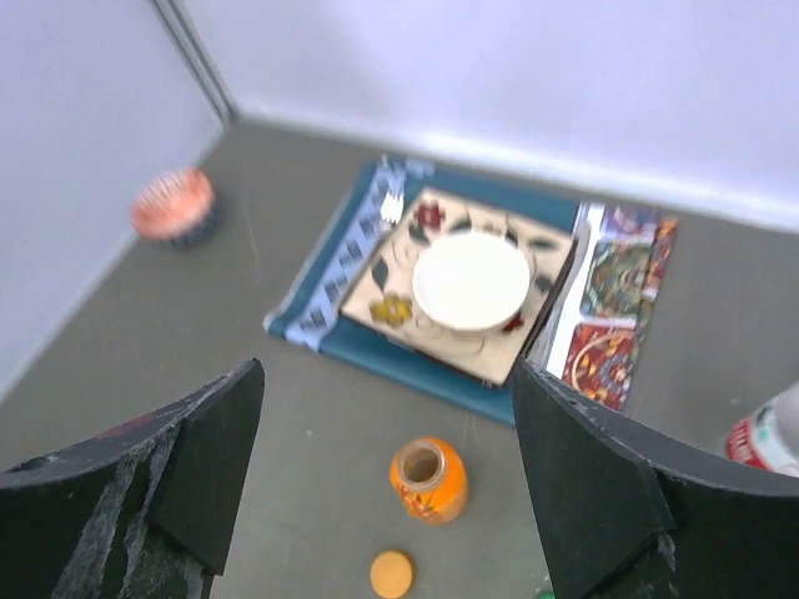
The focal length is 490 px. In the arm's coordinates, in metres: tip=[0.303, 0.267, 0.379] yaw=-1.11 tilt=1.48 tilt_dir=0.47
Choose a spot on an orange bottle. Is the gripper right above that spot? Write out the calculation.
Orange bottle: at (428, 473)
Where the gripper would land: (461, 546)
Offset right in the picture ≈ -0.018 m
Offset up in the picture ≈ 0.042 m
Picture right, in the arm's axes = (cos(yaw), sin(yaw)) = (cos(-1.11), sin(-1.11)) = (0.445, -0.896)
Picture up, in the arm's axes = (-sin(yaw), cos(yaw)) = (0.896, 0.445)
Move = offset right · picture right + offset up · picture up = -0.018 · (0.445, -0.896) + 0.042 · (0.896, 0.445) = (0.030, 0.035) m
Target = tip + move = (0.303, 0.267) + (0.030, 0.035) = (0.333, 0.302) m
Distance to move = √(0.030² + 0.035²) = 0.046 m
Lined up (within 0.02 m)? 0.046 ≥ 0.02, so no
